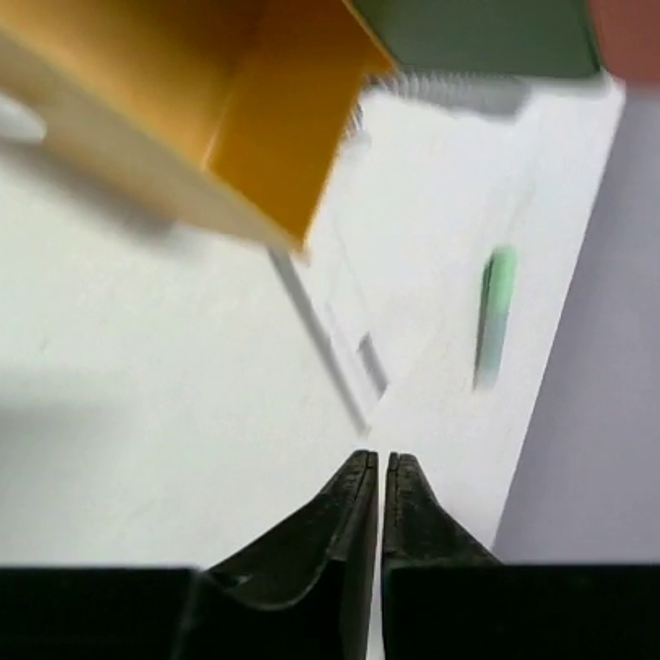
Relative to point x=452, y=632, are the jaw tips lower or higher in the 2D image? In the 2D image, the jaw tips appear higher than point x=452, y=632.
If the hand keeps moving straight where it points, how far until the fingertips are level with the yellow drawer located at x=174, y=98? I'd say 15 cm.
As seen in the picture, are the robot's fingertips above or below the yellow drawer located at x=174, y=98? The robot's fingertips appear below the yellow drawer located at x=174, y=98 in the picture.
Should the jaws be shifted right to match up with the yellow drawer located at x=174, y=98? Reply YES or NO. NO
